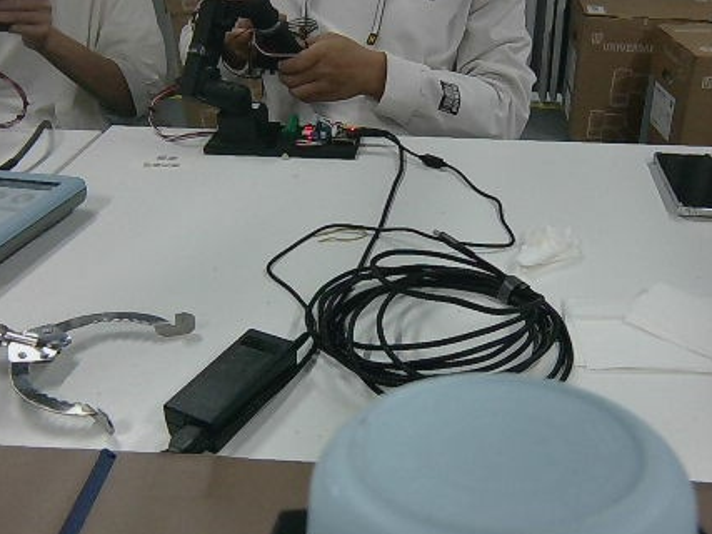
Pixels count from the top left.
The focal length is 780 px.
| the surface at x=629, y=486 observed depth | 11.2 centimeters |
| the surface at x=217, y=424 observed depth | 55.6 centimeters |
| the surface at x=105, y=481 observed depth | 44.5 centimeters |
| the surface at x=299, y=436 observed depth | 57.8 centimeters |
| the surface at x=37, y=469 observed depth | 45.5 centimeters |
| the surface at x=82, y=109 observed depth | 144.5 centimeters |
